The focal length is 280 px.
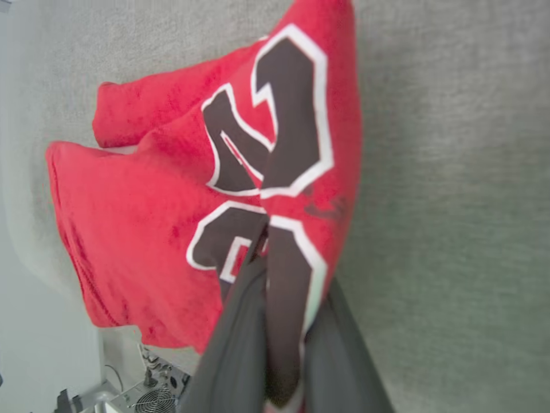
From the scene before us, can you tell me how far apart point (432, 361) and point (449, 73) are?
0.370 ft

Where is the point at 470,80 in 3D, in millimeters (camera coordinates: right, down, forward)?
(67, -43, 92)

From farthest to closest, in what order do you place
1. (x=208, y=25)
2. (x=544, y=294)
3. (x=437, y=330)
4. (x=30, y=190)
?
1. (x=30, y=190)
2. (x=208, y=25)
3. (x=437, y=330)
4. (x=544, y=294)

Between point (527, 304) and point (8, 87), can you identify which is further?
point (8, 87)

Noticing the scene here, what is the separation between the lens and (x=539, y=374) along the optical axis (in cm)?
9.3

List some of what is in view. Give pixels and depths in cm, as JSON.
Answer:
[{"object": "bench", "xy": [487, 201], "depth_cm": 9.5}]

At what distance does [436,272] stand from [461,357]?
36 millimetres

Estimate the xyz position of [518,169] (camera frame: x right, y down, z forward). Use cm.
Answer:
(8.1, -1.2, 8.8)

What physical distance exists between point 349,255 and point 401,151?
49 millimetres

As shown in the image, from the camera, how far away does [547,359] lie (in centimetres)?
9.2

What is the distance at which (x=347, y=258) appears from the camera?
0.126 meters

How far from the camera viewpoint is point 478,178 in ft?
0.312

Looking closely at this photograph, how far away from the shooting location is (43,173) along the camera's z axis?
1.042ft

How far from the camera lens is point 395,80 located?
10.5 centimetres

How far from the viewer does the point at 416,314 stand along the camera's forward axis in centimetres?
11.3

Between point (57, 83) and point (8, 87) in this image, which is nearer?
point (57, 83)

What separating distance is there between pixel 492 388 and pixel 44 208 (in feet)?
1.397

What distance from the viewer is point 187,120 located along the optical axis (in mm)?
146
